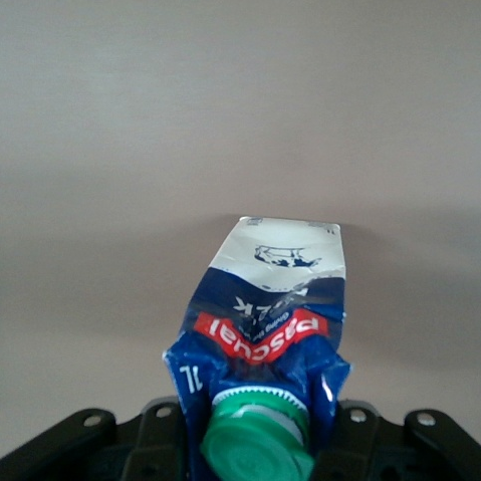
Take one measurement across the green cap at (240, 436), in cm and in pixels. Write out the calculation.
Physical span ≈ 2.7 cm
Edges: (205, 436), (302, 436)
Span in pixels = 302 - 205 = 97 px
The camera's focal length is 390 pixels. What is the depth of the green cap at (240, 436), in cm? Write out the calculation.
Distance = focal length * physical span / span in pixels = 390 * 2.7 / 97 = 10.9 cm
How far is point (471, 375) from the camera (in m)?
0.353
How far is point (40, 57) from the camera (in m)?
0.305
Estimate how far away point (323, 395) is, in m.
0.114
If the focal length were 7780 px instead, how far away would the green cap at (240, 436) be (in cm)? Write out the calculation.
Distance = focal length * physical span / span in pixels = 7780 * 2.7 / 97 = 216.6 cm
